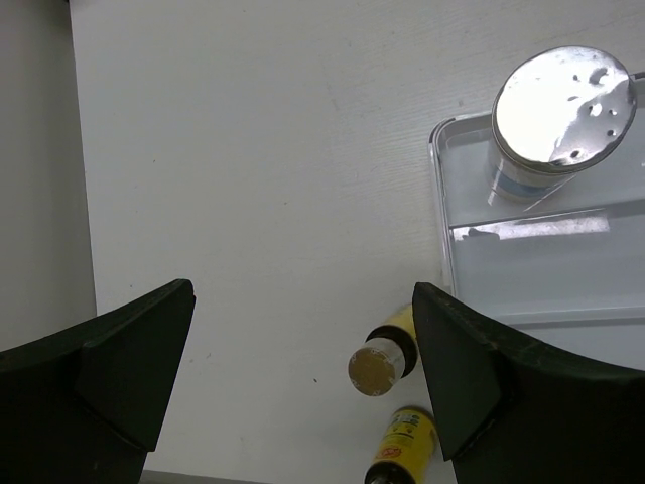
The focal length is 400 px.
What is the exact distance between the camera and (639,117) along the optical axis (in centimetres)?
29.3

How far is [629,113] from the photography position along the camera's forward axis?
0.174m

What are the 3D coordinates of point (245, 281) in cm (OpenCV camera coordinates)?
(-7.7, 4.0, 43.7)

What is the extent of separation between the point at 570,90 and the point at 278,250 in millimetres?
296

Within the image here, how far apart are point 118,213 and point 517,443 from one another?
0.541m

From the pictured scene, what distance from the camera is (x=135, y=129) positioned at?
507mm

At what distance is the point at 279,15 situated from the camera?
42.4 centimetres

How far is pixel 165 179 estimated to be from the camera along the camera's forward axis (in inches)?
19.11

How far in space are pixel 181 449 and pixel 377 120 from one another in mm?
435

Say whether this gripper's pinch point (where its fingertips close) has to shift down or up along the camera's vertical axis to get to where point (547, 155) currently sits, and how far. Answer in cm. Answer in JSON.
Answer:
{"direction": "up", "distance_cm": 5.9}

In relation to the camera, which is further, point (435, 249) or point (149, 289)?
point (149, 289)

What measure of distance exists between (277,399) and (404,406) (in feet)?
0.442

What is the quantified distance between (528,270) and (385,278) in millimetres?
121

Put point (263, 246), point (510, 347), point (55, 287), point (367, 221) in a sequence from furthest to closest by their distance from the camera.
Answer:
point (55, 287) → point (263, 246) → point (367, 221) → point (510, 347)

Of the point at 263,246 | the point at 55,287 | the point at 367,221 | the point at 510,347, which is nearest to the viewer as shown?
the point at 510,347

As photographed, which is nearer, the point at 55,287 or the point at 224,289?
the point at 224,289

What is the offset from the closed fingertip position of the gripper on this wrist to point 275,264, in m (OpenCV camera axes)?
(-0.036, 0.003, 0.272)

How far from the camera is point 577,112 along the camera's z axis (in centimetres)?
18.0

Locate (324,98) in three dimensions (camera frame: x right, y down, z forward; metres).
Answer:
(0.009, -0.150, 0.402)

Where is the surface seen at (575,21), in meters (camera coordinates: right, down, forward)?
(0.210, -0.180, 0.315)

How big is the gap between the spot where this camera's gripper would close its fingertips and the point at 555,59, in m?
0.162

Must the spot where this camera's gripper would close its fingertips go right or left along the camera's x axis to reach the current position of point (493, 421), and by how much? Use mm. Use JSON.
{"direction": "right", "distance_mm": 42}

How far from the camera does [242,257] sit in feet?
1.438

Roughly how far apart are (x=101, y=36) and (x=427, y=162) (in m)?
0.482

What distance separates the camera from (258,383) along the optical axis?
0.429m

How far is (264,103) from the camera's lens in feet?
1.412
